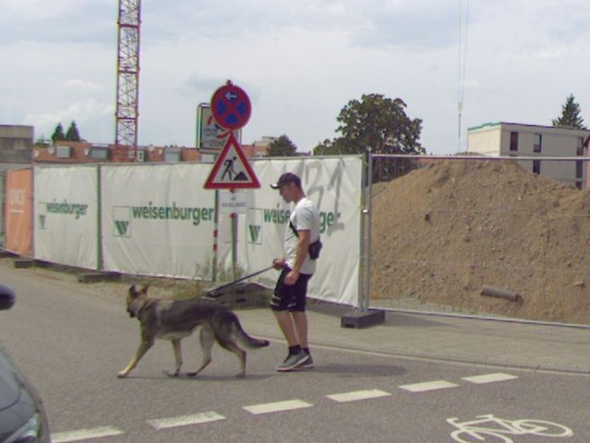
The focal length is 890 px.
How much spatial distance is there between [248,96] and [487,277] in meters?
5.32

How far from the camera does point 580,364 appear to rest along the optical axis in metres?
7.96

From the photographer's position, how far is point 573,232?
15.7 meters

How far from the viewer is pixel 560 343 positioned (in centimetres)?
908

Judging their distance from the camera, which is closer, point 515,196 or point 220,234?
point 220,234

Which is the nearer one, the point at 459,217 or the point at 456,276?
the point at 456,276

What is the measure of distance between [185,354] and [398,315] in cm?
343

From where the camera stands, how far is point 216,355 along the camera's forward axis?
7756 mm

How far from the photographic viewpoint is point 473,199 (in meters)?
16.5

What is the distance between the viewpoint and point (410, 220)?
16.6 m

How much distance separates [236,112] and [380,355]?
4.85 m

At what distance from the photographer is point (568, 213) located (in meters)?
16.1

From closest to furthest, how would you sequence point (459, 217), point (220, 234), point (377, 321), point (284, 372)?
point (284, 372) → point (377, 321) → point (220, 234) → point (459, 217)

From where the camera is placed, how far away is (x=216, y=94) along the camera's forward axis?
1212 cm

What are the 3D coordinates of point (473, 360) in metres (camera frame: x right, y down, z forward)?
(1.71, 1.28, 8.32)

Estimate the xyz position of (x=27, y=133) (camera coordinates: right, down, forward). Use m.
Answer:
(-11.05, -3.57, 40.55)

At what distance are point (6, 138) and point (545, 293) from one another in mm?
31152

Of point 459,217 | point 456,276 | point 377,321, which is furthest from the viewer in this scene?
point 459,217

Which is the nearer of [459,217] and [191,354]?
[191,354]

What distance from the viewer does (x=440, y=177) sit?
56.3 feet

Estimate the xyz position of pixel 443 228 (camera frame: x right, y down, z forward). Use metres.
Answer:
(2.74, 0.13, 16.11)

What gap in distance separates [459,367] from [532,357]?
36.5 inches

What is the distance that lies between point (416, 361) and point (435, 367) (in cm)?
31
